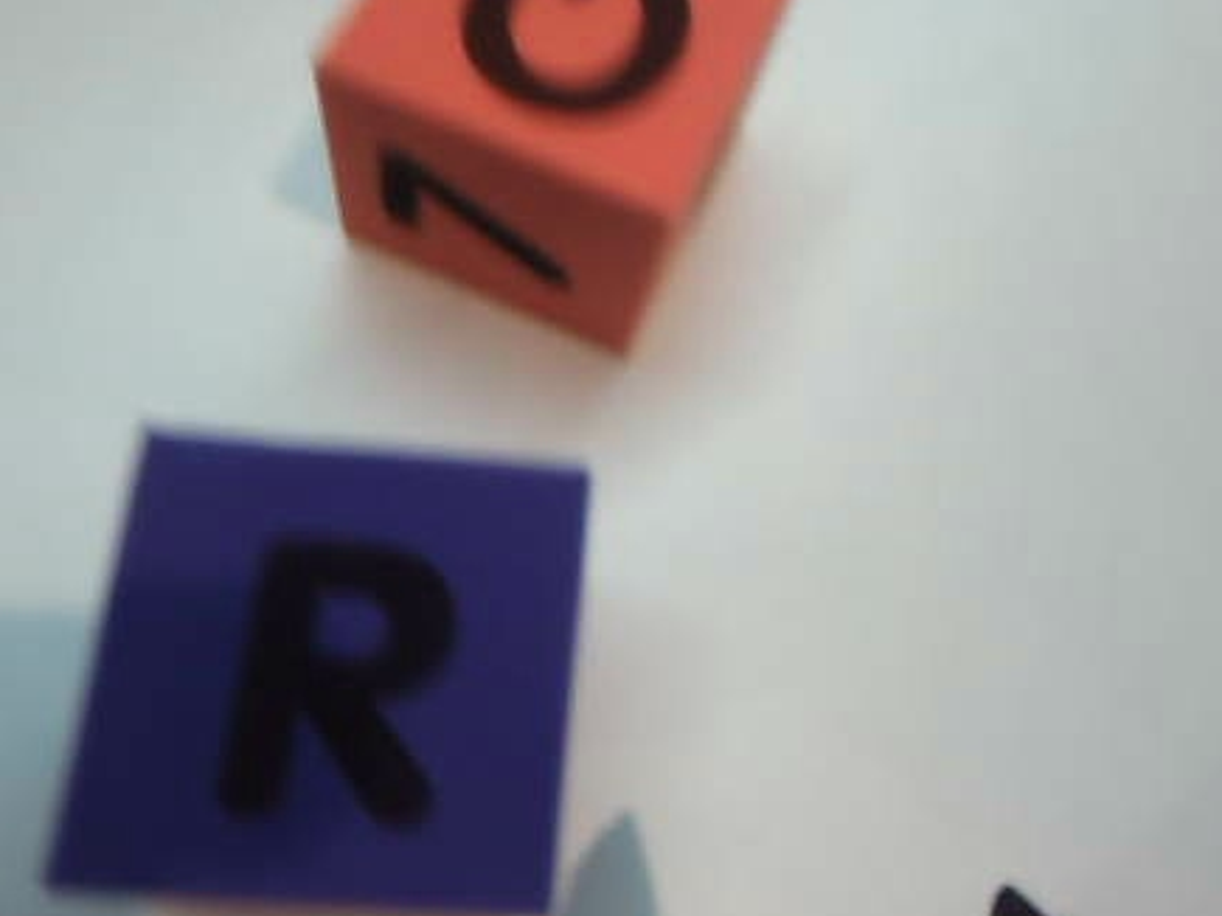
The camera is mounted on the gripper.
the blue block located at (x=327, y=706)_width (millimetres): 49
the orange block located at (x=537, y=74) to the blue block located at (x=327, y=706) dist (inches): 3
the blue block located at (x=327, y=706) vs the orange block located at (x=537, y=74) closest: blue block
